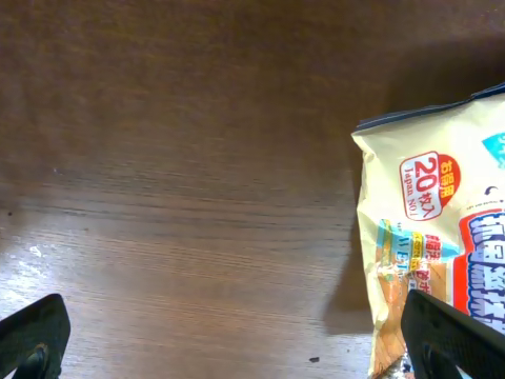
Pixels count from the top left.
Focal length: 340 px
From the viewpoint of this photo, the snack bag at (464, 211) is 19.2 cm away.
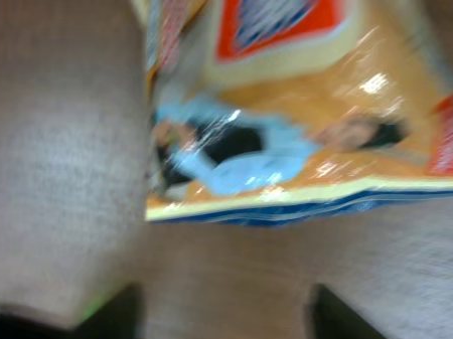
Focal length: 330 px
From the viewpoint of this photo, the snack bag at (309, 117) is 9.2 cm away.
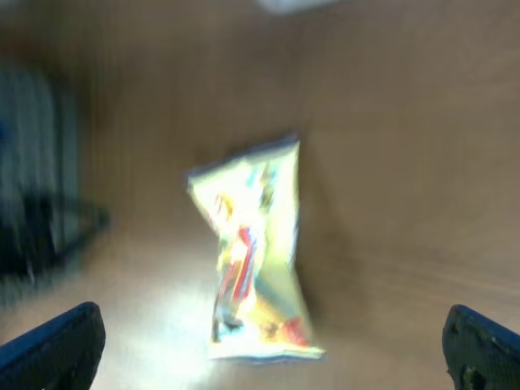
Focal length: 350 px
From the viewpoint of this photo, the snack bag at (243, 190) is 37.0 cm away.
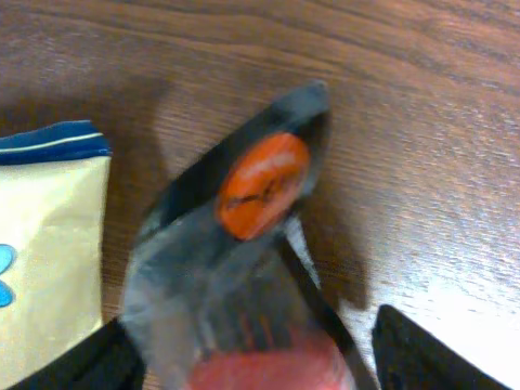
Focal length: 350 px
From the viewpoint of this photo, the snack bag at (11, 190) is 8.1 cm away.
